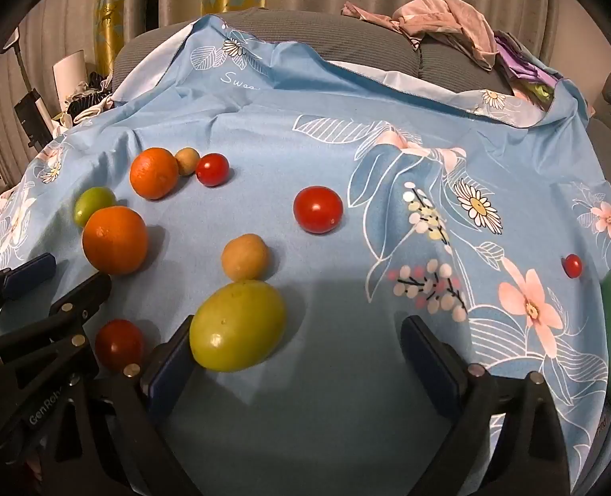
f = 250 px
does the camera sit more than 20 centimetres from pixel (419, 285)
Answer yes or no.
Answer: No
Pixel (462, 258) — depth? Tell me briefly.
Answer: About 15.3 centimetres from the camera.
For this image, determine the depth of pixel (385, 366). Tell me briefly.
Answer: That's 10.5 centimetres.
